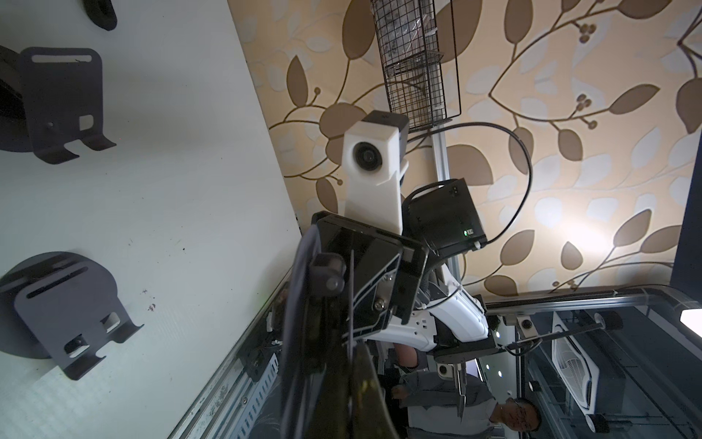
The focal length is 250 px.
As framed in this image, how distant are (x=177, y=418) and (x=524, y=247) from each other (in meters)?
0.805

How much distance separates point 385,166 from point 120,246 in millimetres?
306

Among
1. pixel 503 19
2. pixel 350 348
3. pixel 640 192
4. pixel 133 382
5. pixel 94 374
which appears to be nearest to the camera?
pixel 350 348

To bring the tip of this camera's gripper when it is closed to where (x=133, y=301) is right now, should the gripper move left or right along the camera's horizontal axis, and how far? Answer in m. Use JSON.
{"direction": "left", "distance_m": 0.248}

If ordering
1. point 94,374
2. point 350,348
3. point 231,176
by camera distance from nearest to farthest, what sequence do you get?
1. point 350,348
2. point 94,374
3. point 231,176

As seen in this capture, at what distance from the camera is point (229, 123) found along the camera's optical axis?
0.477m

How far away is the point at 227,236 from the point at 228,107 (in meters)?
0.242

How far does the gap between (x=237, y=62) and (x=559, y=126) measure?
74.1 cm

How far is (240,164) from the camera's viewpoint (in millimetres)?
492

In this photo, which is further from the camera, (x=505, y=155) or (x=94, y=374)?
(x=505, y=155)

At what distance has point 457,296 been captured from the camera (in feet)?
1.138

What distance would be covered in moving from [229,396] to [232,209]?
286 mm

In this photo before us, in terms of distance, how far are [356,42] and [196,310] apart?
0.624m

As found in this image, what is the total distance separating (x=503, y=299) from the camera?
2.418 ft

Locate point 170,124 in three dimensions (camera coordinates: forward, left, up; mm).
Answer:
(355, 262, 130)

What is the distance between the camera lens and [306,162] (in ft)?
2.357

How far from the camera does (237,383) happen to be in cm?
39.9

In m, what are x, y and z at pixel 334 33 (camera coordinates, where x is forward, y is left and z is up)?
(0.595, 0.038, 0.423)

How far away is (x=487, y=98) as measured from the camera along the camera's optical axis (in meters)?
0.574

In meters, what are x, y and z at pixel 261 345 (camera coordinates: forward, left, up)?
(0.456, 0.165, -0.220)

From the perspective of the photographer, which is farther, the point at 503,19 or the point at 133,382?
the point at 503,19

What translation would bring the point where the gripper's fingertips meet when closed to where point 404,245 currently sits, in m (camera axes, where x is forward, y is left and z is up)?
(0.103, -0.044, 0.030)

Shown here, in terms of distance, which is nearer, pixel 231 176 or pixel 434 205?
pixel 434 205

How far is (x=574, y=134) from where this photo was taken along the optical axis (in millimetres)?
566

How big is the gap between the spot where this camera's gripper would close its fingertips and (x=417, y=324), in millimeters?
395

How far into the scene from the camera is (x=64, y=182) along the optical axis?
238mm

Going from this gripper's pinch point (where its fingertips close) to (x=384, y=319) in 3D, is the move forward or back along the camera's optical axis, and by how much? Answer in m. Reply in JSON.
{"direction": "forward", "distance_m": 0.088}
